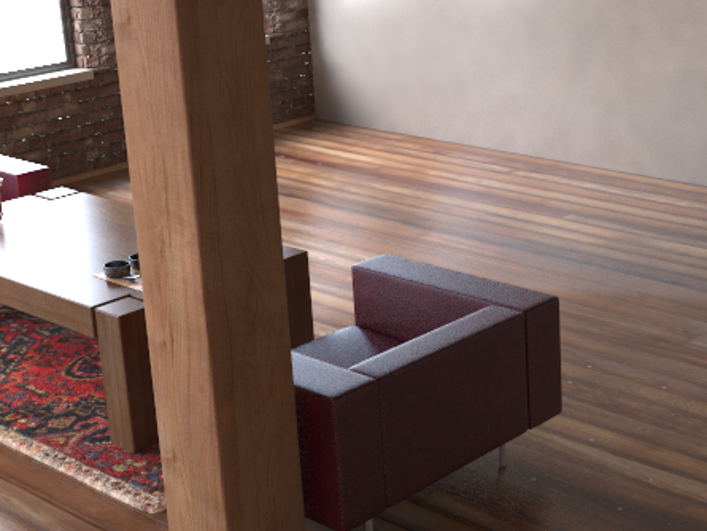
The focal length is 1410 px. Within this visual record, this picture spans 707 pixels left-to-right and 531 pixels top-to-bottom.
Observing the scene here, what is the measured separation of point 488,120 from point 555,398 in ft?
15.1

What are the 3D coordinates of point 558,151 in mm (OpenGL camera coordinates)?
(1314, 728, -8945)

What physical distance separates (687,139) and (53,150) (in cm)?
396

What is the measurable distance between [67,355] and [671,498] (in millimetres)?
2823

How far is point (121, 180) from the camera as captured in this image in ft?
30.1

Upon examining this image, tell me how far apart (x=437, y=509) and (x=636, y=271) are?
2503 millimetres

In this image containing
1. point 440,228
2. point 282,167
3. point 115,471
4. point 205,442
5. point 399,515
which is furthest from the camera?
point 282,167

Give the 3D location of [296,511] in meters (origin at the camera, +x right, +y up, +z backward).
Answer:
(-0.17, -0.74, -4.32)

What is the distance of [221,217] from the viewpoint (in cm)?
390

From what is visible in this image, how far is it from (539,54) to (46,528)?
199 inches

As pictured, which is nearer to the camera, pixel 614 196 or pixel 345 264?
pixel 345 264

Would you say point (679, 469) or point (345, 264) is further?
point (345, 264)

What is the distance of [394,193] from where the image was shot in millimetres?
8477

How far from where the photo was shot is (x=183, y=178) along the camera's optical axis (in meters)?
3.84

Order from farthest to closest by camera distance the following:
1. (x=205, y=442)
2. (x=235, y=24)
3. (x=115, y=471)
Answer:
1. (x=115, y=471)
2. (x=205, y=442)
3. (x=235, y=24)

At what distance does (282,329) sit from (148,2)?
102cm

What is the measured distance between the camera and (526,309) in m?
4.77

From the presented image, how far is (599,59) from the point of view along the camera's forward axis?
8509 millimetres

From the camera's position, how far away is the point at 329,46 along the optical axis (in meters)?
10.3

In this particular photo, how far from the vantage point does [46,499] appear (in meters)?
5.04

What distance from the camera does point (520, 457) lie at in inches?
199

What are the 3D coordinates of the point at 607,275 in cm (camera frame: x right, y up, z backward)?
(124, -5, -681)

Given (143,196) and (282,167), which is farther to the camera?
(282,167)
